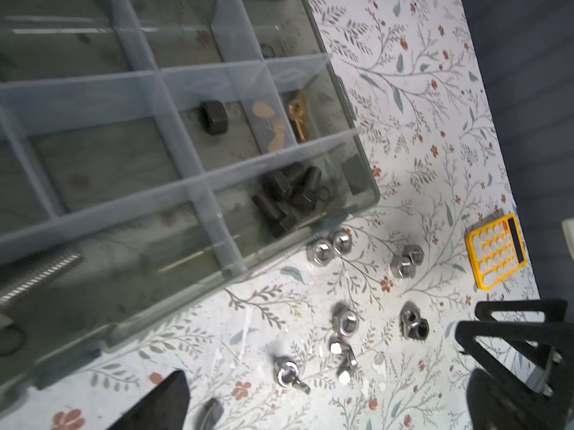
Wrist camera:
In the camera picture, the jaws need to travel toward the black hex nut at (x=212, y=116) by going up.
The side of the gripper that the black hex nut at (x=212, y=116) is on is the left.
The side offset from the fingertips to the long silver bolt at (x=21, y=278) works out to 16.5 cm left.
